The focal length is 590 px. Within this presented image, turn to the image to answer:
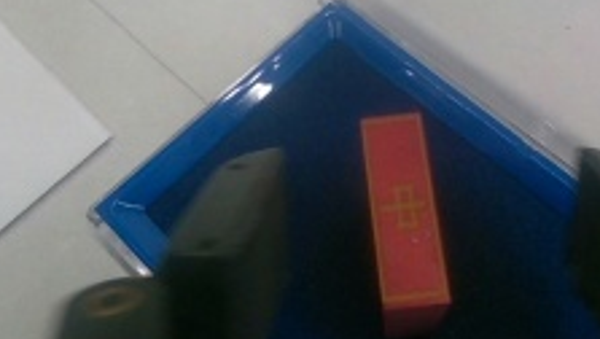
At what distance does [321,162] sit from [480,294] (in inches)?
1.91

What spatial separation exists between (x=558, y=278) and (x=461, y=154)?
0.119 ft

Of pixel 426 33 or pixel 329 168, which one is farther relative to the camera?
pixel 426 33

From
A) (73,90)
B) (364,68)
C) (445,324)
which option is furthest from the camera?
(73,90)

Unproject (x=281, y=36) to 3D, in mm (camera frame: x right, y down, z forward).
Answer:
(-5, -40, 178)

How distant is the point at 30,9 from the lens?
0.638 ft

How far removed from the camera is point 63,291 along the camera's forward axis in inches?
6.18

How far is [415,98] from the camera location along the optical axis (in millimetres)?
146

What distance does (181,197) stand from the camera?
145 mm

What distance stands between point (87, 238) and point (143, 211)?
0.026 metres

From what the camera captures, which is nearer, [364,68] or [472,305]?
[472,305]

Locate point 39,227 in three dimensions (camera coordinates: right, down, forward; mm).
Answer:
(-68, 15, 165)

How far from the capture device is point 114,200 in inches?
5.75

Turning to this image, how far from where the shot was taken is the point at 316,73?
0.502ft

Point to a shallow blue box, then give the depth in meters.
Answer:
(211, 111), 0.151 meters

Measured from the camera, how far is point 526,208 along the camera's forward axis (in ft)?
0.433

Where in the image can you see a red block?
(404, 219)

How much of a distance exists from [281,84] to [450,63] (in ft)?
0.167

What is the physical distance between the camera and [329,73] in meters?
0.153
